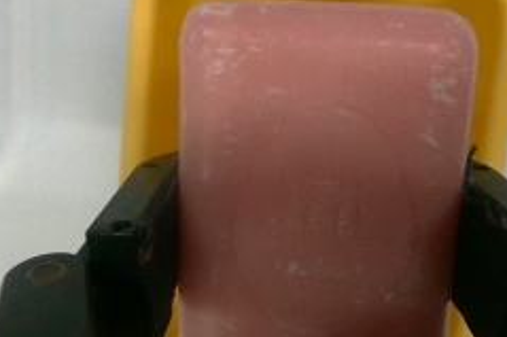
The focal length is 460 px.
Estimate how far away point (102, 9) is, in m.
0.145
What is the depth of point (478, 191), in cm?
7.5
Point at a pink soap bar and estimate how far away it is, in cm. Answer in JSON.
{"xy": [327, 85], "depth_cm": 6.9}
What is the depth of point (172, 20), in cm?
11.4
